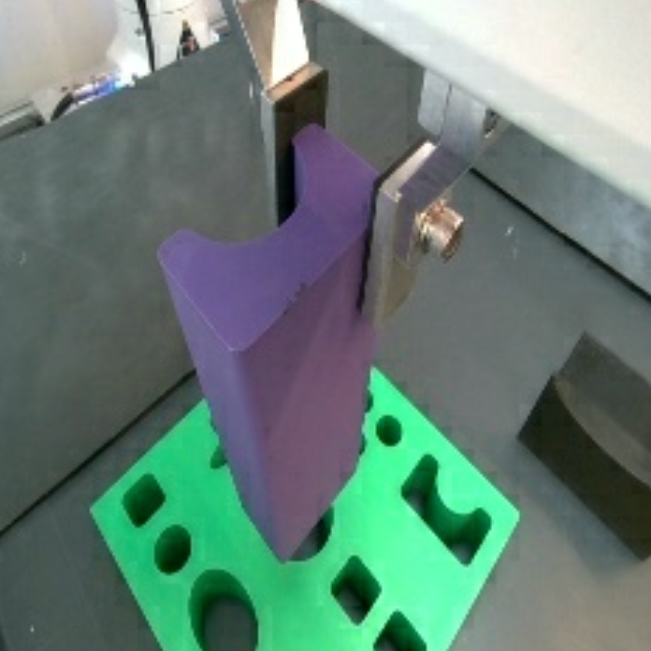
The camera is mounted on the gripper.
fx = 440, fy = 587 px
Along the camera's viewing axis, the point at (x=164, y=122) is 0.352 m out.
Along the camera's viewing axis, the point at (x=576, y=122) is 0.066 m out.
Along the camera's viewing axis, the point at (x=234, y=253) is 0.123 m out.
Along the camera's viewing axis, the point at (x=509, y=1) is 0.066 m out.
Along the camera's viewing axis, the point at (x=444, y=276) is 0.521 m out.
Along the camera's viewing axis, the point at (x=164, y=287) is 0.392 m out.
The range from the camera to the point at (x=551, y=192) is 0.563 m.
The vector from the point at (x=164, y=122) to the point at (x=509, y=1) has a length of 0.338 m.
